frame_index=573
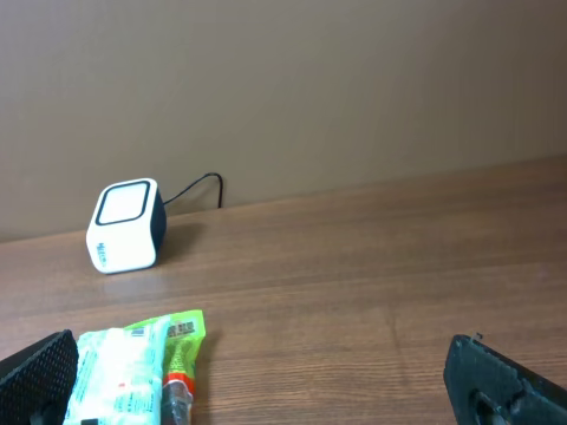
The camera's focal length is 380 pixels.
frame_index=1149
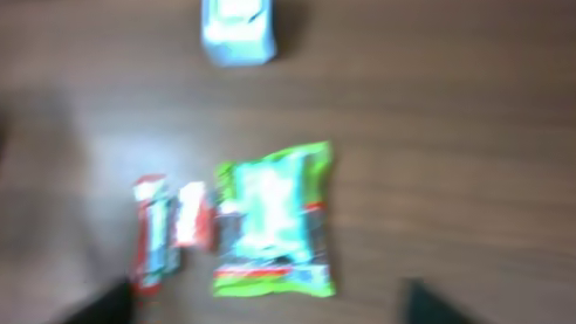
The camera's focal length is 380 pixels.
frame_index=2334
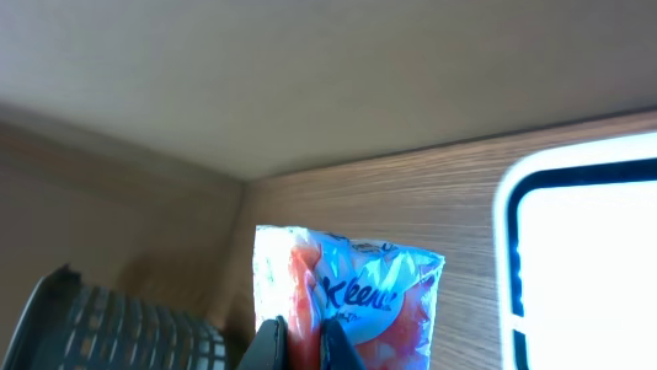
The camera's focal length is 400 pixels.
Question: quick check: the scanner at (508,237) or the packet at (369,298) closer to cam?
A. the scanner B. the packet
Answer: B.

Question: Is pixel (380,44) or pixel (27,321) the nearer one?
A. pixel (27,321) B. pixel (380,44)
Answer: B.

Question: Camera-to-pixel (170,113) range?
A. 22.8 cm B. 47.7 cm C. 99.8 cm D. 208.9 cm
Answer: B.

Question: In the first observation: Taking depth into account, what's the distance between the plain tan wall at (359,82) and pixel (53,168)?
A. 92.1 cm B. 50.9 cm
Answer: B.

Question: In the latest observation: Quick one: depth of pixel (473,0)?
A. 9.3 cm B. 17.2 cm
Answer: B.

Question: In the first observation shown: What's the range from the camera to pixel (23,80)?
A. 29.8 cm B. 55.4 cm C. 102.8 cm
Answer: B.

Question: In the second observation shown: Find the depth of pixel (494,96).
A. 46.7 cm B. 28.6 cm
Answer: A.

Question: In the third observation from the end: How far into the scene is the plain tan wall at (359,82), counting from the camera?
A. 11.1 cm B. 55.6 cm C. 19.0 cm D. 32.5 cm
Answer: B.

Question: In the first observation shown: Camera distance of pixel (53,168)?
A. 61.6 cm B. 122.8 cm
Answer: A.

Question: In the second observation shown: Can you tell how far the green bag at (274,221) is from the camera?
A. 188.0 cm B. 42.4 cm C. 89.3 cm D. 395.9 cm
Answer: B.

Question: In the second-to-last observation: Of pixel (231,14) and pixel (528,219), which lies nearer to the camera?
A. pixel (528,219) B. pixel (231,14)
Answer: A.

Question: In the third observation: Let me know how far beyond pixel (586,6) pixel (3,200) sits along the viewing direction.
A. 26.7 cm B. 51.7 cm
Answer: B.

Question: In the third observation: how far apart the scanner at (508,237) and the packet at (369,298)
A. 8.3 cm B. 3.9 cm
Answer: A.

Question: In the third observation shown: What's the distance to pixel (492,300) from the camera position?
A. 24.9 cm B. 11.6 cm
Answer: A.

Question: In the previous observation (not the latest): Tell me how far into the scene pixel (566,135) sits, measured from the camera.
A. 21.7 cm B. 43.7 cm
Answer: B.

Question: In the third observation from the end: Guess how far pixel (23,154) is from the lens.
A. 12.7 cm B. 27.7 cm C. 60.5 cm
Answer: C.

